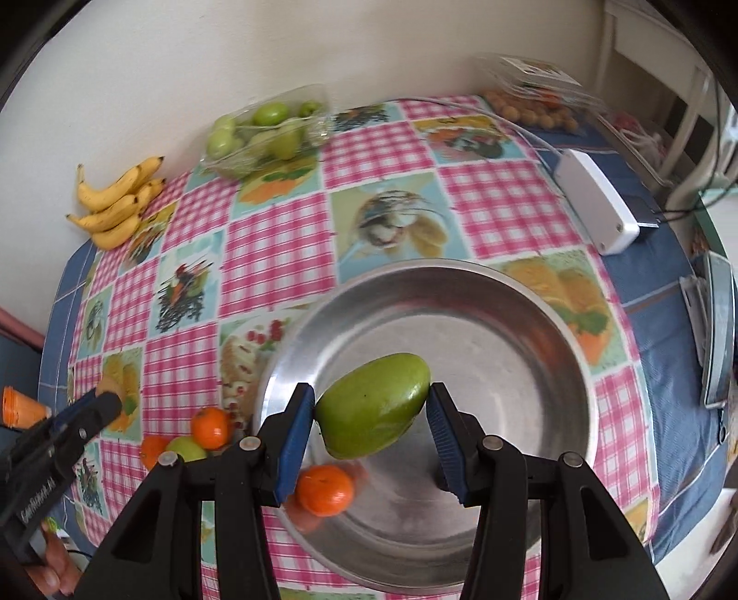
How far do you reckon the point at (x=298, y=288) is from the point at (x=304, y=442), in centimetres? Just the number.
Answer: 17
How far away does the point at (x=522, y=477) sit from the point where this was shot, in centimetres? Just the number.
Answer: 6
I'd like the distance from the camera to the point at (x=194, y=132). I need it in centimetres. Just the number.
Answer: 34
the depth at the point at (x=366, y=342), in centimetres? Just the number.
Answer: 22
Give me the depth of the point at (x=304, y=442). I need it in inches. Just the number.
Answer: 4
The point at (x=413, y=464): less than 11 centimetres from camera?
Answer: Nope.
